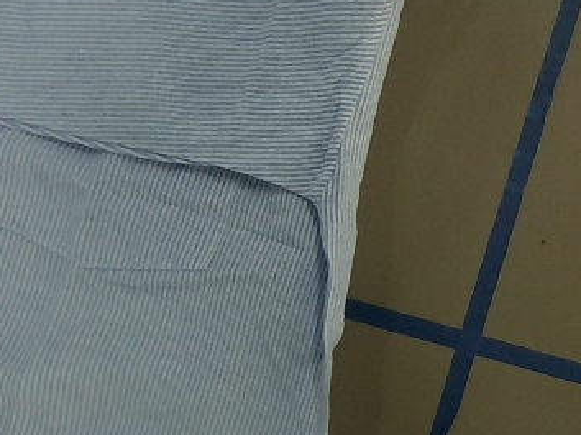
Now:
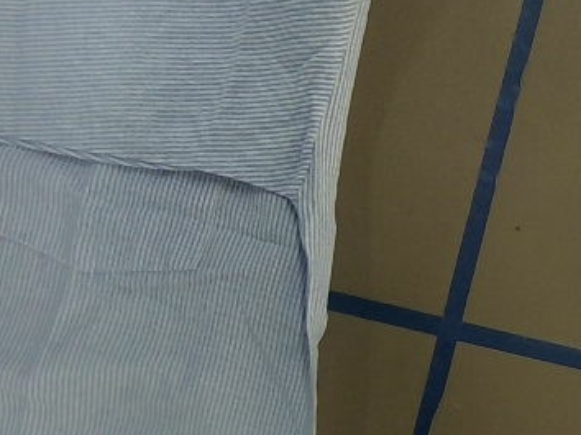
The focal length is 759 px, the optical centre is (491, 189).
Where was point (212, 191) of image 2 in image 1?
[228, 188]
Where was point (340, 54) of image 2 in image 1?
[372, 53]
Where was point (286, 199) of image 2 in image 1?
[307, 200]
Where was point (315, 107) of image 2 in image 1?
[344, 106]
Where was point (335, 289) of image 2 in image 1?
[354, 297]
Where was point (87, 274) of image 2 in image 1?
[90, 270]
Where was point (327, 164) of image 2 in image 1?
[352, 166]
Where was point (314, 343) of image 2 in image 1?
[329, 352]
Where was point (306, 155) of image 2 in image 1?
[331, 155]
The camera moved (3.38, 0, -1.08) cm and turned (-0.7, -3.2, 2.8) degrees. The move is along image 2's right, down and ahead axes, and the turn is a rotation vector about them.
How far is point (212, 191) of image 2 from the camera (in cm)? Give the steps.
Same point in image 1: (228, 188)
Lens distortion: small
Without the rotation = (228, 188) rotated by (0.7, 3.2, -2.8) degrees = (275, 190)
Shift in x = 275 - 212 = 63 px
Pixels from centre = 275 - 491 = -216 px
Depth = (focal length · move right - pixels from centre · move ahead) / shift = (759 · 3.38 - (-216) · (-1.08)) / 63 = (2565.42 - 233.28) / 63 = 2332.14 / 63 = 37.0 cm
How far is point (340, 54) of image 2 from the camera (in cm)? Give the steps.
Same point in image 1: (372, 53)
Lens distortion: small
Without the rotation = (372, 53) rotated by (0.7, 3.2, -2.8) degrees = (408, 49)
Shift in x = 408 - 340 = 68 px
Pixels from centre = 408 - 491 = -83 px
Depth = (focal length · move right - pixels from centre · move ahead) / shift = (759 · 3.38 - (-83) · (-1.08)) / 68 = (2565.42 - 89.64) / 68 = 2475.78 / 68 = 36.4 cm
